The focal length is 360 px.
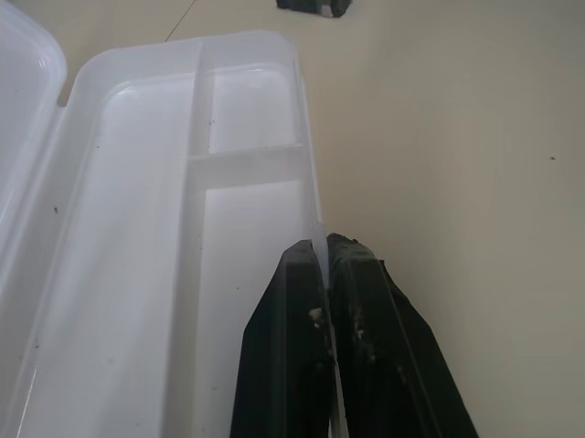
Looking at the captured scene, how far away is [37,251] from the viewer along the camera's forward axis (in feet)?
0.39

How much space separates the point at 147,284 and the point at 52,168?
0.205ft

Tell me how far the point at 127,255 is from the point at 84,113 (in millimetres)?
73

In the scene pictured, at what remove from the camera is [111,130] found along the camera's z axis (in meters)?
0.15

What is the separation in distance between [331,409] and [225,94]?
134 mm

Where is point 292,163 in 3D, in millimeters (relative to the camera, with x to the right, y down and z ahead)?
(-1, -20, 130)

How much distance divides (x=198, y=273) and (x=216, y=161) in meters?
0.04

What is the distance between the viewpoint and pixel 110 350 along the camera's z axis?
104 millimetres

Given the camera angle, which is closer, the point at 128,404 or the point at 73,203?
the point at 128,404

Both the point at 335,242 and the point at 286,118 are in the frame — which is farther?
the point at 286,118

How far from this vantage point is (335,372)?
0.201 ft

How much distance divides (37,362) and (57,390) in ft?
0.04

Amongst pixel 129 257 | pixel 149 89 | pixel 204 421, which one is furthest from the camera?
pixel 149 89

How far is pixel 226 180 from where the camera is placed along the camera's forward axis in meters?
0.13

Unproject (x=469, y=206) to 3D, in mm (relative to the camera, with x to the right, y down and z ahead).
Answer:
(57, -4, 120)

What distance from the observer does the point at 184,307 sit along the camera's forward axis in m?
0.11

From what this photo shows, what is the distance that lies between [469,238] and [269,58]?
0.11 metres

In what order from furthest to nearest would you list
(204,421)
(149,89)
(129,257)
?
(149,89), (129,257), (204,421)

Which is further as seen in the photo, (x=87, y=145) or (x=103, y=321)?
(x=87, y=145)

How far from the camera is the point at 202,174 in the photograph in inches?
5.21

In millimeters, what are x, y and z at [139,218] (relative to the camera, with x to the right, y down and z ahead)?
(-55, 0, 127)

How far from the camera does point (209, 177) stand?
132 millimetres

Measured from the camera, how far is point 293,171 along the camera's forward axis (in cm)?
13.0
